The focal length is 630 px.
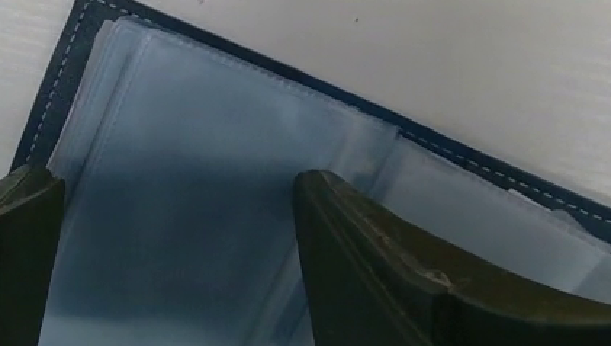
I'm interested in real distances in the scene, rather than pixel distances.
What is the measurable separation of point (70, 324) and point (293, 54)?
0.095 m

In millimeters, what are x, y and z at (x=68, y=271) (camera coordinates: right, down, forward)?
(-63, 27, 163)

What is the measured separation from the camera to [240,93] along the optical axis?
5.99 inches

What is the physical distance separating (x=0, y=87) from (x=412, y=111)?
0.343ft

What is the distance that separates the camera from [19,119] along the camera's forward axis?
152 millimetres

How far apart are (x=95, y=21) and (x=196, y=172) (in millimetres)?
46

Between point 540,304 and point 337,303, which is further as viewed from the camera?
point 337,303

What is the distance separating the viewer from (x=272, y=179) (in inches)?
6.26

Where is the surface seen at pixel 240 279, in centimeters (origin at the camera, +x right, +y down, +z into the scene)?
(-1.8, 2.8, 16.7)

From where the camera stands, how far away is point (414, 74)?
0.518 feet

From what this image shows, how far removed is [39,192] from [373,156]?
8.0cm

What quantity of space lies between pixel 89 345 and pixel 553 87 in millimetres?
136

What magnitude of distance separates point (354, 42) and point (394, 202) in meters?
0.041

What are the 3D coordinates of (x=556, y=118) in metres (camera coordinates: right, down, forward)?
(0.060, -0.014, 0.164)

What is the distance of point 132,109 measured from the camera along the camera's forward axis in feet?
0.495

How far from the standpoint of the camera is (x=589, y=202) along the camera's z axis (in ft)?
0.561

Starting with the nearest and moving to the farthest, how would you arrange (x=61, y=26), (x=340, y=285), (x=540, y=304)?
(x=540, y=304) → (x=340, y=285) → (x=61, y=26)

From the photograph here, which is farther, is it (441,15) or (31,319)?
(441,15)

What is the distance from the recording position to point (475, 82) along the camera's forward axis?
0.160 metres

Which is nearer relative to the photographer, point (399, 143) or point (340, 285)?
point (340, 285)

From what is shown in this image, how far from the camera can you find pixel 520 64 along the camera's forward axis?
15.9 centimetres

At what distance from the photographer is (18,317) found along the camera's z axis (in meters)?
0.111

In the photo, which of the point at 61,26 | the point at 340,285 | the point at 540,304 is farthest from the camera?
the point at 61,26
